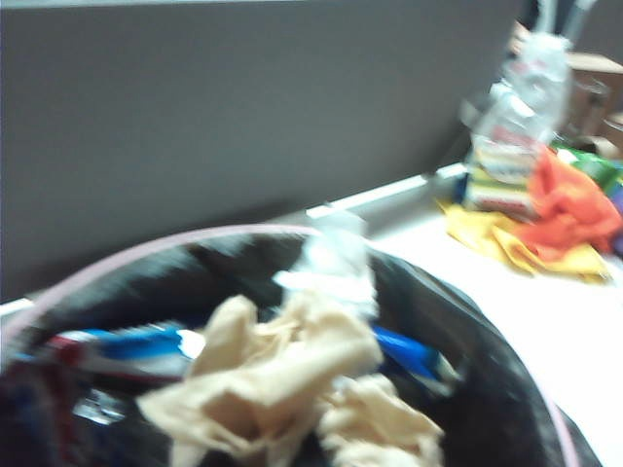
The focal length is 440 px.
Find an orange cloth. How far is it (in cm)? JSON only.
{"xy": [576, 213], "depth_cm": 68.5}
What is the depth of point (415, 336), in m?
0.238
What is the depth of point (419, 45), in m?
0.651
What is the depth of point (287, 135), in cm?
61.4
